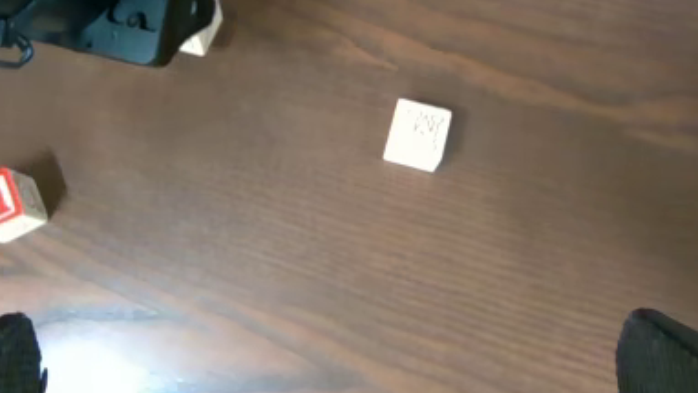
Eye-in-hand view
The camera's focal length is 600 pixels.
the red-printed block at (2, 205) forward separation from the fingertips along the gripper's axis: 8.0 inches.
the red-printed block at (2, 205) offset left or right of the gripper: Left 6.8 inches.
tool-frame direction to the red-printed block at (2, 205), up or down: Down.
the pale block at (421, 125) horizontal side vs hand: Right.
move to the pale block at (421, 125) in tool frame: Right 2.1 inches, down 2.2 inches, forward 9.0 inches.
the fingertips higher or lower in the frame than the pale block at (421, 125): Lower.
